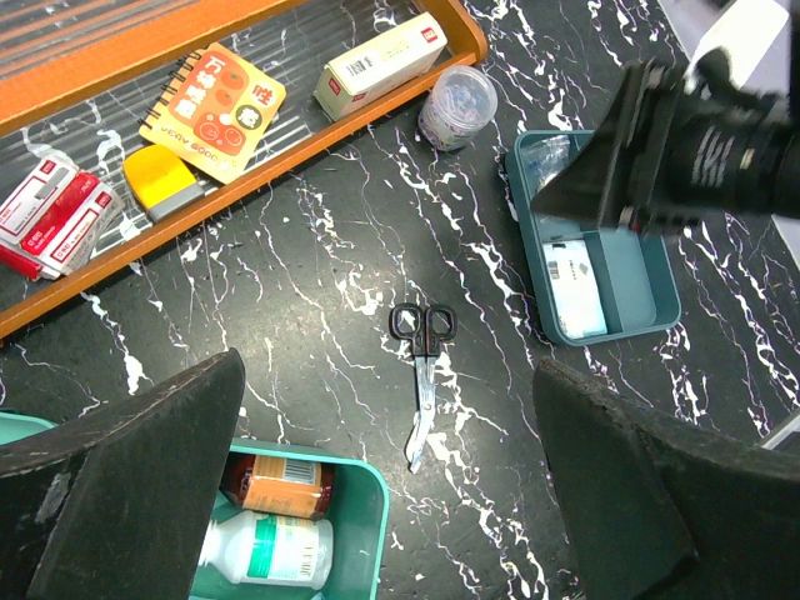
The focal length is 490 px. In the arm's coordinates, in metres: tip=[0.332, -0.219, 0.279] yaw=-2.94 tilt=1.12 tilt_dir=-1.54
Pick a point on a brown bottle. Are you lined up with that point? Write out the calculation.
Brown bottle: pixel (283, 483)
Going straight down, the gripper lands at: (283, 395)
Gap right in the image ≈ -0.003 m
Gap up in the image ≈ -0.061 m
Image right, in the arm's axes = (cos(yaw), sin(yaw)) = (cos(-2.94), sin(-2.94)) = (-0.980, -0.200)
Image up, in the arm's axes = (-sin(yaw), cos(yaw)) = (0.200, -0.980)
Move = gap right * image right + gap up * image up = -0.003 * (-0.980, -0.200) + (-0.061) * (0.200, -0.980) = (-0.009, 0.060) m
New position = tip + move = (0.332, -0.219) + (-0.009, 0.060) = (0.323, -0.159) m
Length of the move = sqrt((-0.009)^2 + 0.060^2) = 0.061 m
Lined up (within 0.02 m)? 0.061 >= 0.02, so no
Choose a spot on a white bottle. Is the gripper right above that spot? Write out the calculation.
White bottle: pixel (269, 551)
Going straight down, the gripper lands at: (283, 395)
Gap right in the image ≈ -0.010 m
Gap up in the image ≈ -0.104 m
Image right, in the arm's axes = (cos(yaw), sin(yaw)) = (cos(-2.94), sin(-2.94)) = (-0.980, -0.200)
Image up, in the arm's axes = (-sin(yaw), cos(yaw)) = (0.200, -0.980)
Move = gap right * image right + gap up * image up = -0.010 * (-0.980, -0.200) + (-0.104) * (0.200, -0.980) = (-0.011, 0.104) m
New position = tip + move = (0.332, -0.219) + (-0.011, 0.104) = (0.321, -0.115) m
Length of the move = sqrt((-0.011)^2 + 0.104^2) = 0.105 m
Lined up (within 0.02 m)? 0.105 >= 0.02, so no
